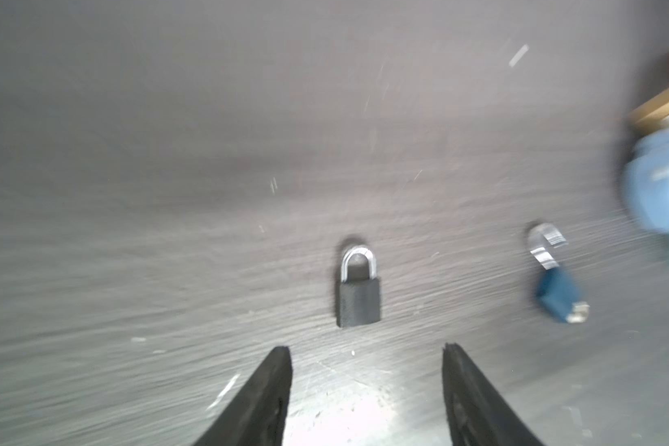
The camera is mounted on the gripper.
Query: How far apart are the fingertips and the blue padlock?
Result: That's about 234 millimeters.
